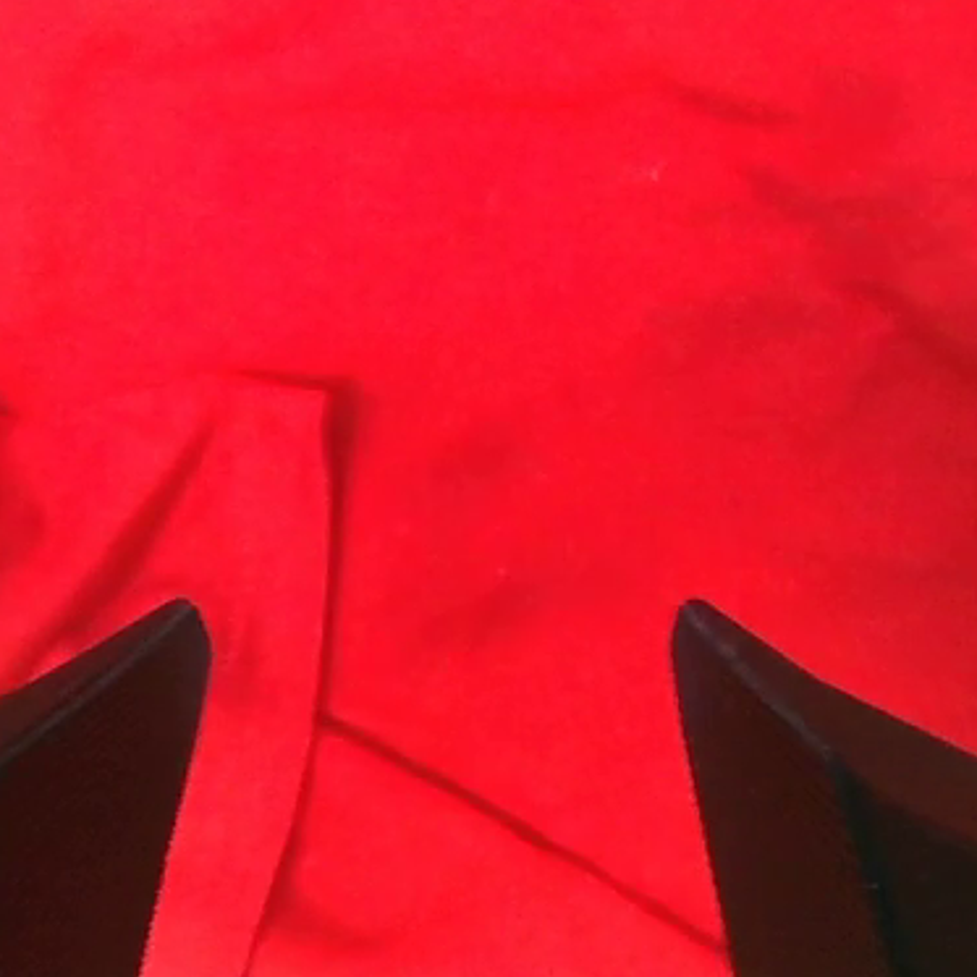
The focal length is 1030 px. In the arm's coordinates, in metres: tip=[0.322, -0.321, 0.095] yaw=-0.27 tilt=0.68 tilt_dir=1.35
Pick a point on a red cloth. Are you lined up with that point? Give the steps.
Red cloth: pixel (436, 268)
Where the gripper would land if lowered vertically: (460, 519)
Error right in the image: about -0.005 m
Error up in the image: about 0.053 m
Image right, in the arm's axes = (cos(yaw), sin(yaw)) = (cos(-0.27), sin(-0.27)) = (0.964, -0.267)
Image up, in the arm's axes = (-sin(yaw), cos(yaw)) = (0.267, 0.964)
Move = error right * image right + error up * image up = -0.005 * (0.964, -0.267) + 0.053 * (0.267, 0.964) = (0.009, 0.052) m
New position = tip + move = (0.322, -0.321) + (0.009, 0.052) = (0.331, -0.269) m
Length of the move = sqrt(0.009^2 + 0.052^2) = 0.053 m
Lined up (within 0.02 m)? 0.053 >= 0.02, so no
